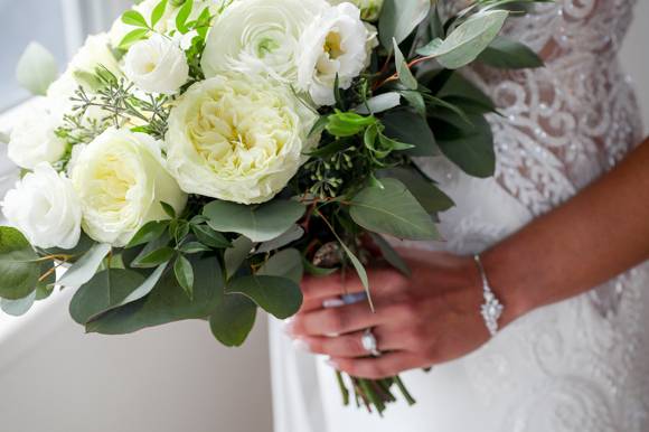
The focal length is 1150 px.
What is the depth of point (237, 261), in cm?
72.6
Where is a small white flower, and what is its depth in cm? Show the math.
Location: (123, 185)
Edges: (116, 246), (128, 130)
Size in pixels = sqrt((128 - 116)^2 + (246 - 130)^2) = 117 px
Actual size ≈ 7.1 cm
Depth = focal length * actual size / size in pixels = 1150 * 7.1 / 117 = 69.8 cm
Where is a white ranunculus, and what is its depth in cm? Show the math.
Location: (237, 138)
Edges: (167, 151), (313, 123)
Size in pixels = sqrt((313 - 167)^2 + (151 - 123)^2) = 149 px
Actual size ≈ 8.9 cm
Depth = focal length * actual size / size in pixels = 1150 * 8.9 / 149 = 68.7 cm
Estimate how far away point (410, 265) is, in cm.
91.8
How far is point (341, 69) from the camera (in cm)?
70.2
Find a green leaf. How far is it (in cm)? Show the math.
Location: (167, 302)
Edges: (88, 331), (223, 280)
Size in pixels = sqrt((223 - 88)^2 + (331 - 280)^2) = 144 px
Actual size ≈ 8.9 cm
Depth = focal length * actual size / size in pixels = 1150 * 8.9 / 144 = 71.1 cm
